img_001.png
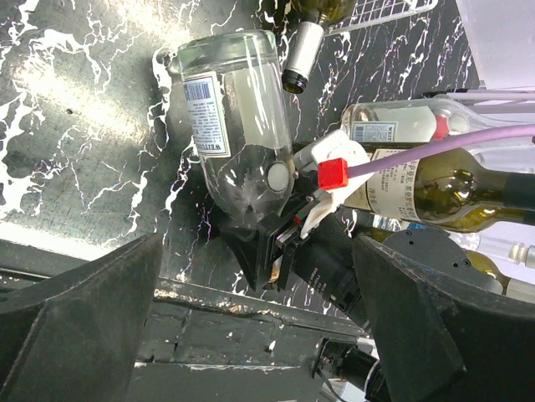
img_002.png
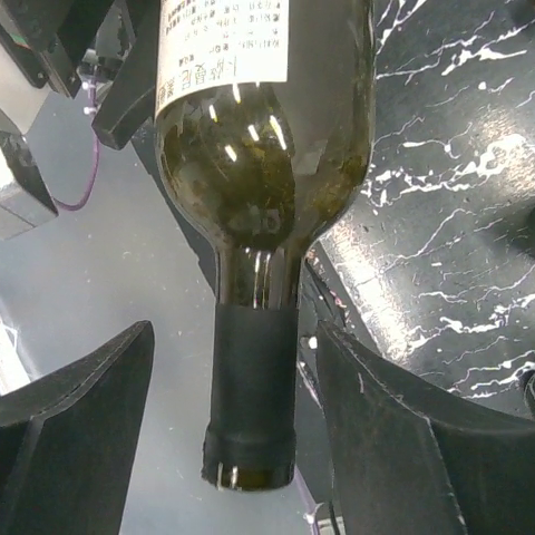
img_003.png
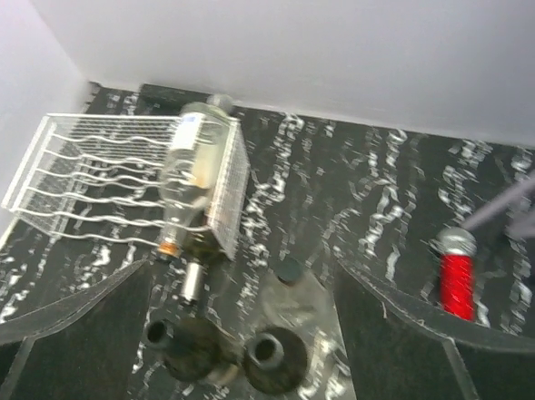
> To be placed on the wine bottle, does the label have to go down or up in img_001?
up
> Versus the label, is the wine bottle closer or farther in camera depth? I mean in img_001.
farther
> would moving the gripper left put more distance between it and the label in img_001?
no
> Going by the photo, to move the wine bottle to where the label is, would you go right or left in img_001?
left
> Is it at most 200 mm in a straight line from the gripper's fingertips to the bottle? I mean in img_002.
yes
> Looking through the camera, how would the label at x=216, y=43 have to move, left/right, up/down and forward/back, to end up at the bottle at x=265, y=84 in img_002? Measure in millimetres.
right by 13 mm; down by 12 mm; back by 1 mm
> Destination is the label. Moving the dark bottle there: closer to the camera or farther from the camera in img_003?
farther
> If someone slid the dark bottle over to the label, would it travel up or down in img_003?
up
